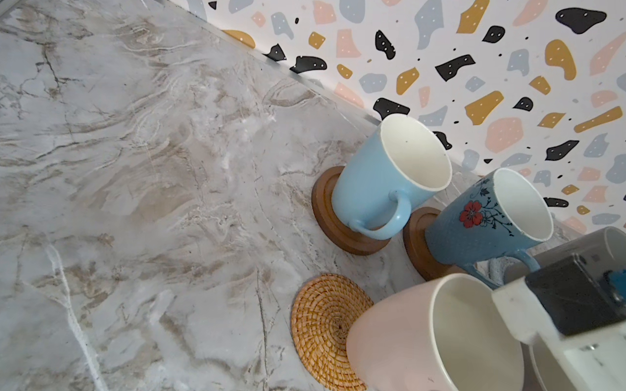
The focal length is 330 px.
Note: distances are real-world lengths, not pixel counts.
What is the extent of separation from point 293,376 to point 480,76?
0.456 m

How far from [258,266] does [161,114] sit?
187 mm

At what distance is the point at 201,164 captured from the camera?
1.108 ft

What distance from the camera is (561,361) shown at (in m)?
0.171

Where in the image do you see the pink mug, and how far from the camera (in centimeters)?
[393, 353], 22.4 centimeters

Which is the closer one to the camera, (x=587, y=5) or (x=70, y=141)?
(x=70, y=141)

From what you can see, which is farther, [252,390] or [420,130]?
[420,130]

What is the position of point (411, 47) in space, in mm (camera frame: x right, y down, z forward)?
(125, -185, 496)

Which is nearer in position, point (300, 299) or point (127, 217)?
point (127, 217)

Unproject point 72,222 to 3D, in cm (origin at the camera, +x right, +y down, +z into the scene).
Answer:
(-20.1, 2.0, 24.5)

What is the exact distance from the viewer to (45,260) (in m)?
0.221

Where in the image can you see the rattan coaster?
(321, 328)

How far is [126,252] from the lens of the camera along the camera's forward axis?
256mm

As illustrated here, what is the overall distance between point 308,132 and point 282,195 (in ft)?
0.365

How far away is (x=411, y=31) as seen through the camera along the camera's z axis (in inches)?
18.99

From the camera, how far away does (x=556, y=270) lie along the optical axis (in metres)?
0.177

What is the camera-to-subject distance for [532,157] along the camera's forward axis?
61.5 cm

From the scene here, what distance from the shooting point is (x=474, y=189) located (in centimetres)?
39.2

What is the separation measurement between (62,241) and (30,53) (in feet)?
0.646
